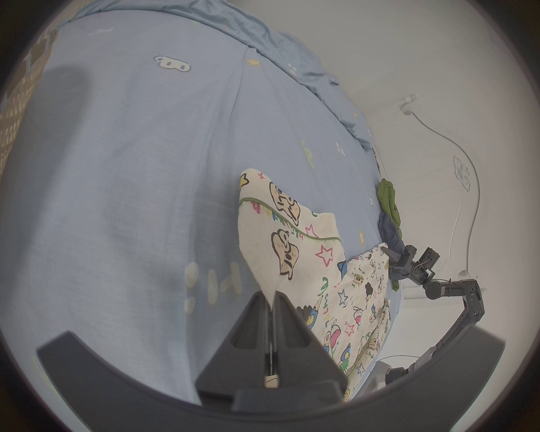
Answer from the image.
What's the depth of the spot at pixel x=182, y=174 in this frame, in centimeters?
9.9 cm.
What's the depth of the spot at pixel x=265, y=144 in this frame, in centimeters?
16.9 cm.
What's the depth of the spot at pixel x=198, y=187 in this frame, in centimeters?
10.6 cm.
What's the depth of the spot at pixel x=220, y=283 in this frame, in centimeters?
9.9 cm.
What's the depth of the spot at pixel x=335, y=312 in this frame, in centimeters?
15.8 cm.
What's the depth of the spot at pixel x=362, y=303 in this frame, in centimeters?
23.6 cm.
